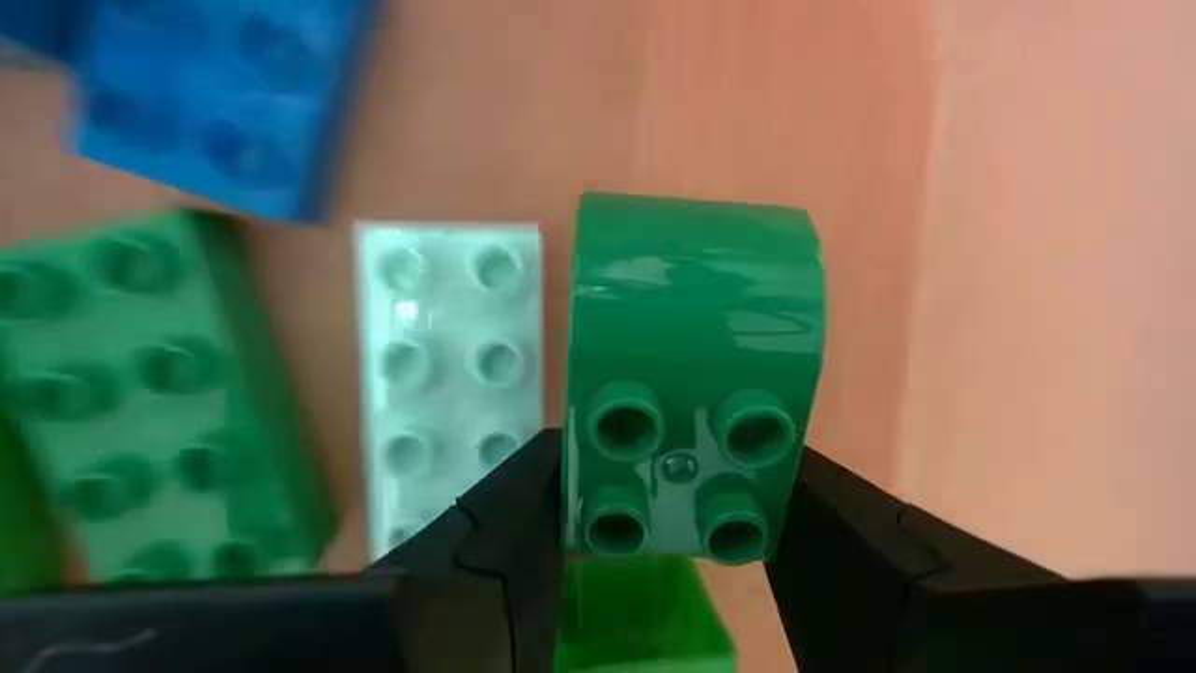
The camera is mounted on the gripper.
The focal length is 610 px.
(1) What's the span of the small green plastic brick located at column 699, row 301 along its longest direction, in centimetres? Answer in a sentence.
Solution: The physical length of the small green plastic brick located at column 699, row 301 comes to roughly 4.6 centimetres.
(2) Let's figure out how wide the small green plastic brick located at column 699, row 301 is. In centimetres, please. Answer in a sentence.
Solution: The real-world width of the small green plastic brick located at column 699, row 301 is close to 3.0 centimetres.
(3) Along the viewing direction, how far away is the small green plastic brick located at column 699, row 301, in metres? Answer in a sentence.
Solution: The small green plastic brick located at column 699, row 301 sits 0.071 metres from the camera.
